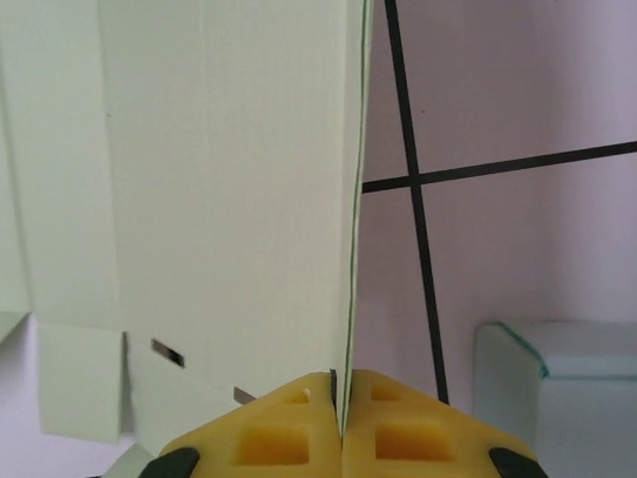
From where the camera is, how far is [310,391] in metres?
0.08

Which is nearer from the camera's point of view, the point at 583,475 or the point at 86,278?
the point at 583,475

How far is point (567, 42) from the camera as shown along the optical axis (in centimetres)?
15.9

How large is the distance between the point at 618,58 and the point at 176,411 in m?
0.20

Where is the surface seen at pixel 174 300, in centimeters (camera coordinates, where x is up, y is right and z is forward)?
(-2.0, -4.7, 15.2)

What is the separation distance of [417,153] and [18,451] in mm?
195

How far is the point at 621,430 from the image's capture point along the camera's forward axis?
133 millimetres

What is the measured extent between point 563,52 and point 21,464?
260 millimetres

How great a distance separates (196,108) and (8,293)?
0.11 metres

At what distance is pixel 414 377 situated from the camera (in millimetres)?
178

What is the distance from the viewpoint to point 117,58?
0.15 m

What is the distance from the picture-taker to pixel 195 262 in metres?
0.14

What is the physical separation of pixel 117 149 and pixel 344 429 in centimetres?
12.9

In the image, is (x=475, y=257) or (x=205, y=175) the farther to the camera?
(x=475, y=257)

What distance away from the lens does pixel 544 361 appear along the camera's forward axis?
0.436 ft

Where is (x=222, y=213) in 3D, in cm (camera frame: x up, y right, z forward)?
(0.7, -2.7, 13.3)

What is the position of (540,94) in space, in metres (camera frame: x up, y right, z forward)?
(0.052, 0.079, 0.162)

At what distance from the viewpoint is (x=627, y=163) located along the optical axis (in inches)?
6.41

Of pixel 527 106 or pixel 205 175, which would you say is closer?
pixel 205 175

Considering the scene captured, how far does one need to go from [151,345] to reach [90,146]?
0.07 meters

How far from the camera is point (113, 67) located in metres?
0.15
